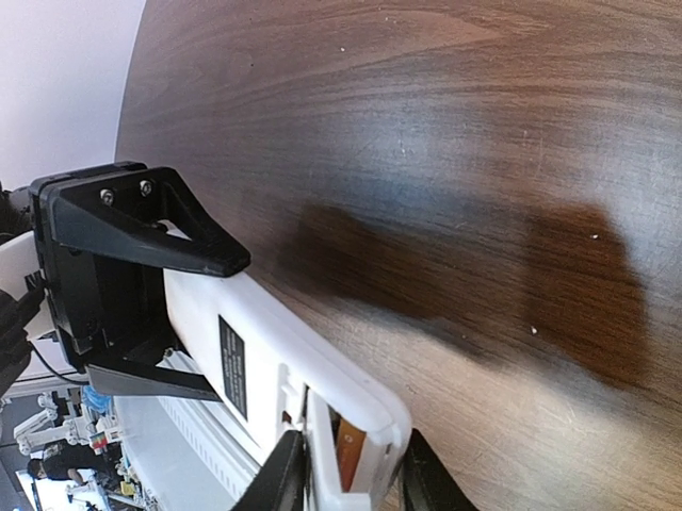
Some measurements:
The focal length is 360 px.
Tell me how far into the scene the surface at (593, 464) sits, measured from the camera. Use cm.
Approx. 10.5 centimetres
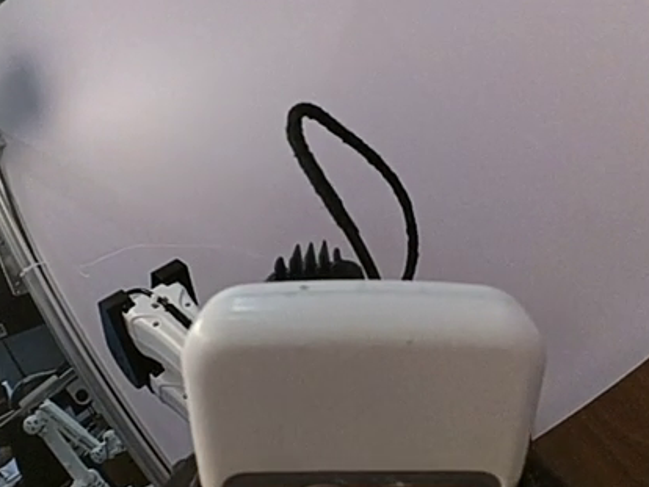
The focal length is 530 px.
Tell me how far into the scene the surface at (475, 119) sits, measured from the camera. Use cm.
Approx. 63.6 centimetres
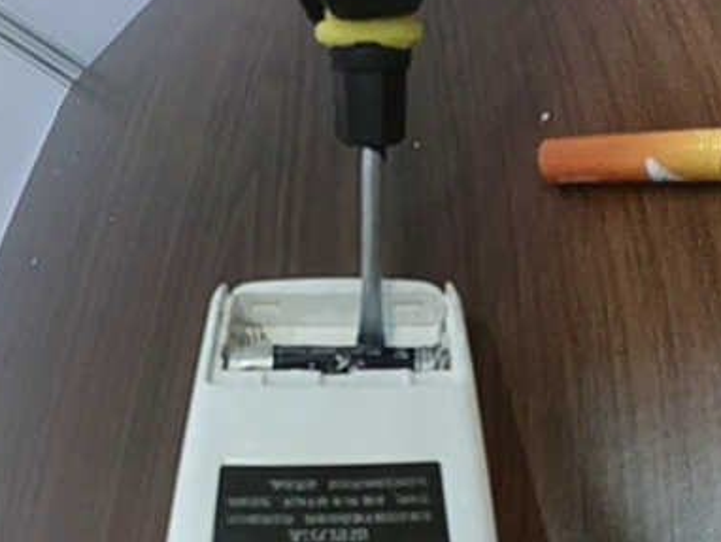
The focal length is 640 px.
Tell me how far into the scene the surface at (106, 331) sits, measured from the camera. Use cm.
Approx. 27.4 centimetres
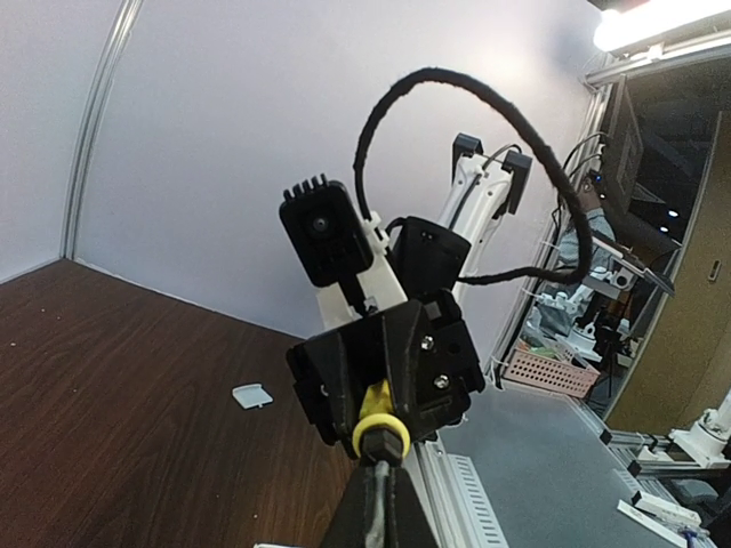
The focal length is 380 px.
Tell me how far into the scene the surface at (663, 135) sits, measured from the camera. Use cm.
Approx. 339.0 centimetres
